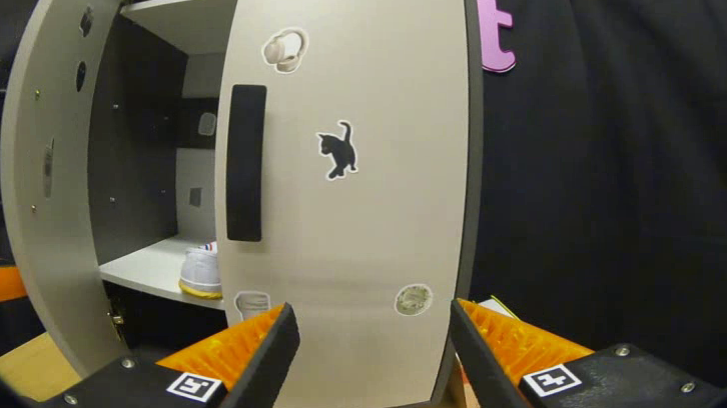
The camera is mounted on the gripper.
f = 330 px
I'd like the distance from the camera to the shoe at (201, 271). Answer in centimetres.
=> 36.1 centimetres
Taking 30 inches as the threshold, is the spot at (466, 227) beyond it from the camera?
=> no
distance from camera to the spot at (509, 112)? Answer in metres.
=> 0.766 metres
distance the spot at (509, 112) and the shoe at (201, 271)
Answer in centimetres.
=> 81.6 centimetres
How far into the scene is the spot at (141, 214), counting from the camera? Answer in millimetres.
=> 473 millimetres
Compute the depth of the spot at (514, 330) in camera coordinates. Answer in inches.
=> 4.3 inches
